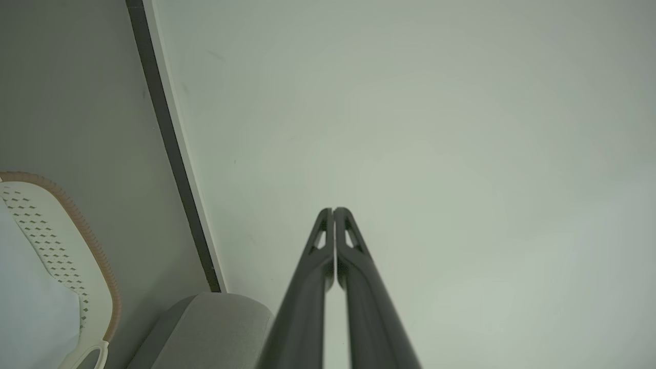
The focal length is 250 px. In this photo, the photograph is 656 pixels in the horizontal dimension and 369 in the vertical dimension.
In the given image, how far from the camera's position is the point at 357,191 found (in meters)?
0.773

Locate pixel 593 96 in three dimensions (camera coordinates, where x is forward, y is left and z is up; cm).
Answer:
(61.7, -69.0, 26.0)

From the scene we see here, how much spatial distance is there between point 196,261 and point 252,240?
8.85 inches

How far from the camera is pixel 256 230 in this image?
2.811 ft

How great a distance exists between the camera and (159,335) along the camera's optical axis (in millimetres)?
604

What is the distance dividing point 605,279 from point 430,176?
2.846 feet

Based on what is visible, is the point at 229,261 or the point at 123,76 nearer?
the point at 123,76

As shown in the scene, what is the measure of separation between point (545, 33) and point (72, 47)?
3.292ft

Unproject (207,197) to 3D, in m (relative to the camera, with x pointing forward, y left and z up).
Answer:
(0.799, 0.389, -0.005)

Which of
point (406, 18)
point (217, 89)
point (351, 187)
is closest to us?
point (406, 18)

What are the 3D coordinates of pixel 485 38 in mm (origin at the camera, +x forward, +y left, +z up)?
(570, -367, 368)

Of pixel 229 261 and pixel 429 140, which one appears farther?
pixel 229 261

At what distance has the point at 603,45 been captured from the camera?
1.839 feet

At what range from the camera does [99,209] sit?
1.688ft

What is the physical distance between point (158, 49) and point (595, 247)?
1.479 metres

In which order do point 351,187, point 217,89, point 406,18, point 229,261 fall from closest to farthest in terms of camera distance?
point 406,18, point 217,89, point 351,187, point 229,261

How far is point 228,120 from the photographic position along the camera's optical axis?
679mm

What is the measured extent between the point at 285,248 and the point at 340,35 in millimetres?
668

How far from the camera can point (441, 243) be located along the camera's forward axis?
0.858 m

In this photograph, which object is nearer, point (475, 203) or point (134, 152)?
point (134, 152)

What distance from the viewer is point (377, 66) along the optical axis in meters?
0.608

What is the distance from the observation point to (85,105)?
47.6 cm

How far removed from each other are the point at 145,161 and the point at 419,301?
1.048 metres
